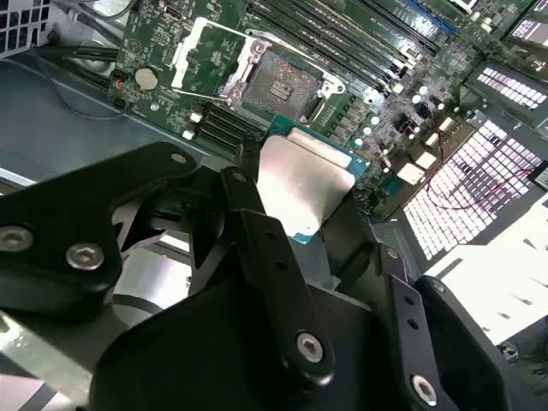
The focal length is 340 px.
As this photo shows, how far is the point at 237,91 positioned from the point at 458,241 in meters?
0.23

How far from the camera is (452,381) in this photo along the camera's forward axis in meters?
0.09

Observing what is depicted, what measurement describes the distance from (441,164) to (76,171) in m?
0.32

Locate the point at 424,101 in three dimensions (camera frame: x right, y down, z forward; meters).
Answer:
(0.144, -0.097, 0.320)

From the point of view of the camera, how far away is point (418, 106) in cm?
32.3

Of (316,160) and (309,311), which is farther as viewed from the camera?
(316,160)

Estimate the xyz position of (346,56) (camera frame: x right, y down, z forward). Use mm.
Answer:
(65, -129, 298)

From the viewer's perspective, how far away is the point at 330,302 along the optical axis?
0.09 metres

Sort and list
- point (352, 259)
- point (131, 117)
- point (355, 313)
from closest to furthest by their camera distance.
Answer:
point (355, 313), point (352, 259), point (131, 117)

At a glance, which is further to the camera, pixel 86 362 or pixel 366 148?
pixel 366 148

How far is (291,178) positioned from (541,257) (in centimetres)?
48.5

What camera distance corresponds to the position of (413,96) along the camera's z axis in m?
0.31

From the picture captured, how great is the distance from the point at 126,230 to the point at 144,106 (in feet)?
0.90

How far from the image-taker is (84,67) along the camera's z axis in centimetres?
32.5

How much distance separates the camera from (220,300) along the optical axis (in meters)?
0.07

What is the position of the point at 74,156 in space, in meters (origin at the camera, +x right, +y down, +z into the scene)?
(-0.151, -0.036, 0.257)

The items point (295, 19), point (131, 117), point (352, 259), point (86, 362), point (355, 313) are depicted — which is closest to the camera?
point (86, 362)

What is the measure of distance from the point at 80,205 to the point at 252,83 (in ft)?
0.87

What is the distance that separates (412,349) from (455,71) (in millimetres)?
307

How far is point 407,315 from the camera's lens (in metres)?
0.09

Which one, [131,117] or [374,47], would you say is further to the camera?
[131,117]

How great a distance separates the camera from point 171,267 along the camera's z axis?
0.42m

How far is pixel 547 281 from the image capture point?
48.7cm
